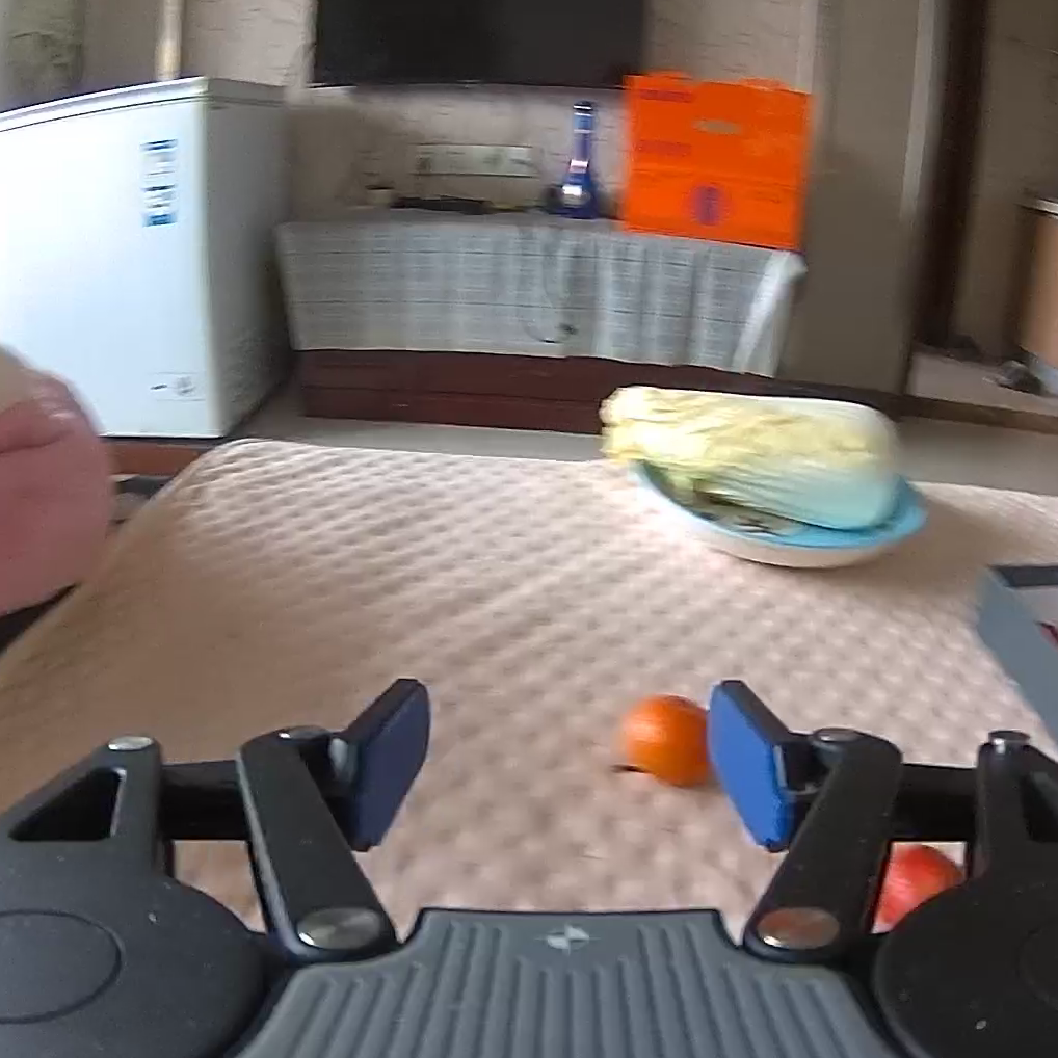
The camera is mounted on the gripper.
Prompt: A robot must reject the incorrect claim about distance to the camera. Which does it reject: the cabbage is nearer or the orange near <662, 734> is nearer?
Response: the cabbage is nearer

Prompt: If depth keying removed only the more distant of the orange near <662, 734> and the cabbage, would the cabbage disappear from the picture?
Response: yes

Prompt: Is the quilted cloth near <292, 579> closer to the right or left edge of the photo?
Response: left

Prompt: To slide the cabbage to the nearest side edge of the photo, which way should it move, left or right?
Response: right

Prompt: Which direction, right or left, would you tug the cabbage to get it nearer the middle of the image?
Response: left

